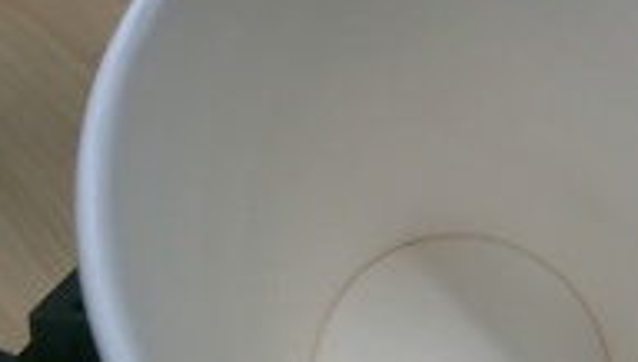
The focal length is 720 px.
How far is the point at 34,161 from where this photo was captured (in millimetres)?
361

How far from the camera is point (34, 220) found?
0.332 metres

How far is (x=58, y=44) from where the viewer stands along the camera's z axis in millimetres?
431

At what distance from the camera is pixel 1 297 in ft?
0.995

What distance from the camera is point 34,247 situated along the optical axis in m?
0.319

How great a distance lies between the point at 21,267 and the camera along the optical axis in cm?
31.2

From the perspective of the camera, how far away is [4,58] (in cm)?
43.0

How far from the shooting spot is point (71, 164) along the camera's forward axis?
354mm

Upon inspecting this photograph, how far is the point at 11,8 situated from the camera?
46.8cm
